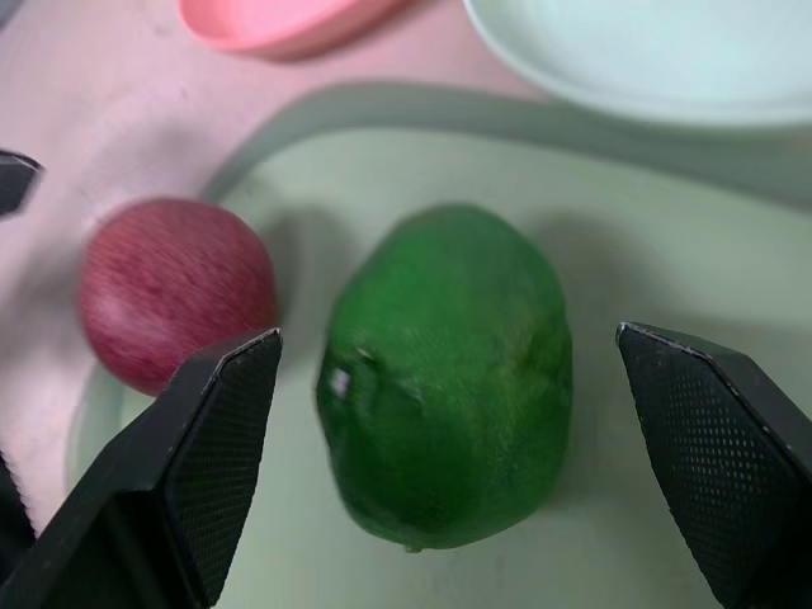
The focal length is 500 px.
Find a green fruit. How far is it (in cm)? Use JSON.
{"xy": [444, 379], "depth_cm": 8.7}
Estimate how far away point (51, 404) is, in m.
0.240
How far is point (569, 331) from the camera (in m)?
0.103
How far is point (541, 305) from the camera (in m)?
0.097
